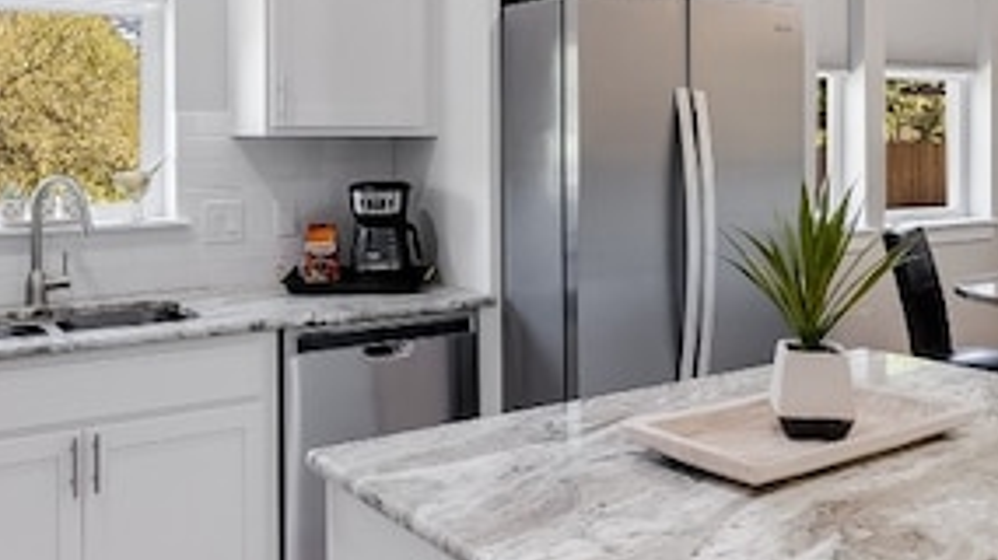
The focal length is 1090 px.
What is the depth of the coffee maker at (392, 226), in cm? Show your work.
Endpoints: (387, 179), (387, 282)
True size ≈ 32.6 cm
Apparent size = 282 - 179 = 103 px
Distance = focal length · true size / apparent size = 1090 · 32.6 / 103 = 345.0 cm
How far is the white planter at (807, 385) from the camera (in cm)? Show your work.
Endpoints: (816, 344), (816, 441)
True size ≈ 13.9 cm
Apparent size = 441 - 344 = 97 px
Distance = focal length · true size / apparent size = 1090 · 13.9 / 97 = 156.2 cm
